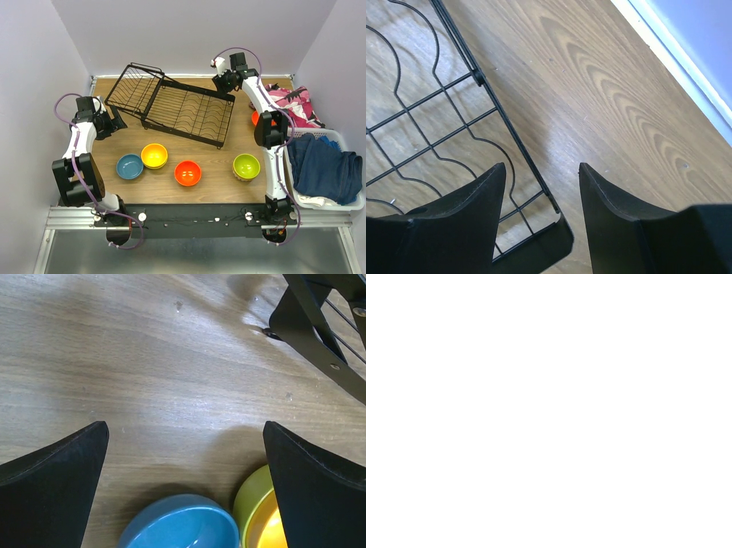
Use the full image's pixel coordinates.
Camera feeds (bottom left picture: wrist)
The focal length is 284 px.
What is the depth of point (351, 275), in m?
0.121
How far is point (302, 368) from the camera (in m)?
0.293
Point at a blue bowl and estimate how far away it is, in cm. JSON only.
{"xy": [180, 531], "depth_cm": 28.7}
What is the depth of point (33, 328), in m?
0.191
